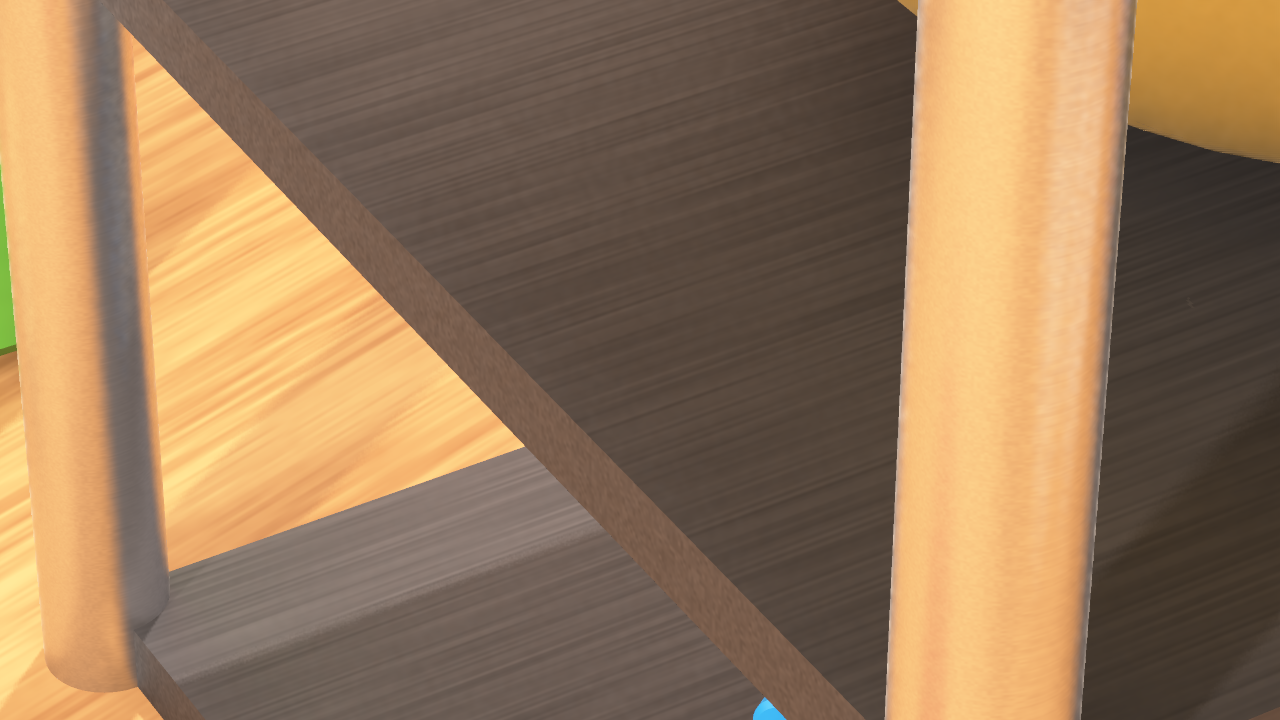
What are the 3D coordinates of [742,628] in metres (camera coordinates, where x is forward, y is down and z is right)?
(0.549, 0.031, 0.012)

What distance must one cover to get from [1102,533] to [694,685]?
7.46 inches

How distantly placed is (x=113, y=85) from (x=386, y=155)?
83mm

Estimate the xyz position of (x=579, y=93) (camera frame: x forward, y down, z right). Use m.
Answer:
(0.632, -0.036, -0.008)

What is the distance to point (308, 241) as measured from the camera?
856mm

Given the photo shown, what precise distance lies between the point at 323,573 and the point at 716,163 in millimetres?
164

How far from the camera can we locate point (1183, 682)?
1.749 ft

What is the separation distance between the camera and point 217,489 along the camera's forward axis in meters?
0.796

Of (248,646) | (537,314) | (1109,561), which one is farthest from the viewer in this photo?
(248,646)

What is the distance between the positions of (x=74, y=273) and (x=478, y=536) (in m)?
0.095

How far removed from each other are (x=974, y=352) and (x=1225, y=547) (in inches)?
3.94

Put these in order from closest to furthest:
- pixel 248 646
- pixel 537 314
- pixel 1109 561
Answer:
pixel 1109 561
pixel 537 314
pixel 248 646

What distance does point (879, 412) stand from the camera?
0.574 m

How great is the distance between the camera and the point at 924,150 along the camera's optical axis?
1.493 ft

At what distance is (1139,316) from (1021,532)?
0.121m

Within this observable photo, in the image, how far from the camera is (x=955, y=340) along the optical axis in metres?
0.463

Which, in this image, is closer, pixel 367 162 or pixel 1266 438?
pixel 1266 438

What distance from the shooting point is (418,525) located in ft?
2.523

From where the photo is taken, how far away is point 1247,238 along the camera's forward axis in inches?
23.82

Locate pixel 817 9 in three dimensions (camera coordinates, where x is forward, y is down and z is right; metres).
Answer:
(0.650, -0.048, 0.025)

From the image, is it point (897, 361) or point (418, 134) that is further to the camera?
point (418, 134)

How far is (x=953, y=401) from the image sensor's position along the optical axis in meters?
0.467

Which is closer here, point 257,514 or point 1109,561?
point 1109,561
